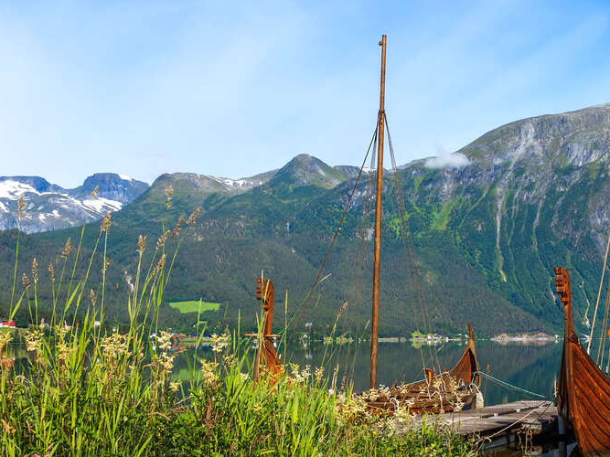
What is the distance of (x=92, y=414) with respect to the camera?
240 inches

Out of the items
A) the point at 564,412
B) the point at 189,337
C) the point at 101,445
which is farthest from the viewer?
the point at 564,412

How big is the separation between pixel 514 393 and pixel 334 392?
133ft

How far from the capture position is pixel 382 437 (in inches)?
364

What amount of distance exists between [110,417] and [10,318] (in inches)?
49.4

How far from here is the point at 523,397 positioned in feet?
138

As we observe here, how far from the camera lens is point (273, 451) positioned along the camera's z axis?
21.1 ft

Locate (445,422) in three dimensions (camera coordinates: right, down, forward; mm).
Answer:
(2992, 4154, 13686)

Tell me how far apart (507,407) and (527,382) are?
30.3m

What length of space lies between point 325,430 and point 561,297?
11614 mm

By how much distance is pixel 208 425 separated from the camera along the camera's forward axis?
20.8ft

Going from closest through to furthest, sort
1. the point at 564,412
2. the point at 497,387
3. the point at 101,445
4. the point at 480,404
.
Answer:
the point at 101,445 → the point at 564,412 → the point at 480,404 → the point at 497,387

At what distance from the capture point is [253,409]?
267 inches

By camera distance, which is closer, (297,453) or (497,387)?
(297,453)

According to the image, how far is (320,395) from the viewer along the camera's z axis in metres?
8.02

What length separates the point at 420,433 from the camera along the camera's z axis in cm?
990

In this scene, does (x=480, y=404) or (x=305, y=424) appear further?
(x=480, y=404)

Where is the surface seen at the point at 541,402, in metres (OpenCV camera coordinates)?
(10.40, 7.70, 27.73)

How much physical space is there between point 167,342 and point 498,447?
18.1 meters

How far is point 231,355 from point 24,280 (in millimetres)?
2212

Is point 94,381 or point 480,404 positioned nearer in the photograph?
point 94,381

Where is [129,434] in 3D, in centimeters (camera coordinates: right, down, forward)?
(-154, 186, 620)

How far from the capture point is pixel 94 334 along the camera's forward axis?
22.9ft
